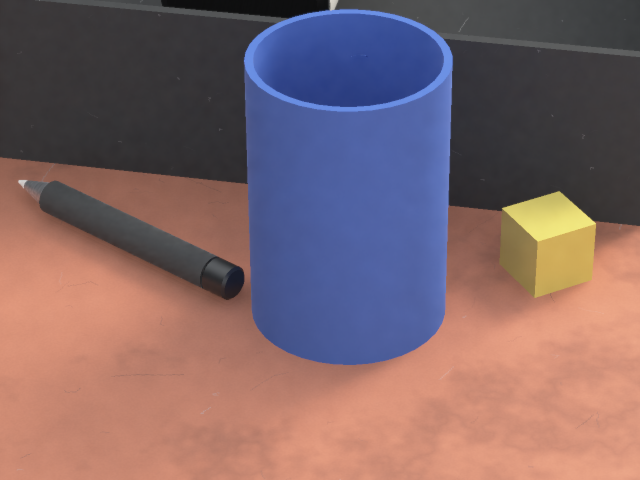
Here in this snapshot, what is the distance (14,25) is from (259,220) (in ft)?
0.518

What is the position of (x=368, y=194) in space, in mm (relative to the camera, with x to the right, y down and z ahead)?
(17, -16, 763)

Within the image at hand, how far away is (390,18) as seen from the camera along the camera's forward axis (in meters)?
0.799

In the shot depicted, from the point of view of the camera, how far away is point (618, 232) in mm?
873

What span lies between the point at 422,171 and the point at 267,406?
9.9cm

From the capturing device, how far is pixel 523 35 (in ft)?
3.281

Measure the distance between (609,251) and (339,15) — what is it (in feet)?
0.484

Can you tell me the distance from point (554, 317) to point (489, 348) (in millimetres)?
32

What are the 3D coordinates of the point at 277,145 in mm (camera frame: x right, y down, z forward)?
(-14, -32, 763)

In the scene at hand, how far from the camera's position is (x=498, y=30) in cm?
100.4

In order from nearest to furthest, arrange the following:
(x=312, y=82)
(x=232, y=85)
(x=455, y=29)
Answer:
(x=312, y=82), (x=232, y=85), (x=455, y=29)

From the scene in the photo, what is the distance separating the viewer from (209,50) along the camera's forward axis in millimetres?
873

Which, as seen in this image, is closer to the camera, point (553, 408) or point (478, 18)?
point (553, 408)

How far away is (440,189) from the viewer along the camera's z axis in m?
0.785

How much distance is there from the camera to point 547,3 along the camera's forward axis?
3.363 ft

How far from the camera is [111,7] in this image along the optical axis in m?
0.872

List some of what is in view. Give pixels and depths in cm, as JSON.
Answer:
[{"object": "cube", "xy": [547, 244], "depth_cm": 82.6}]

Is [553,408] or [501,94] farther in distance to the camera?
[501,94]
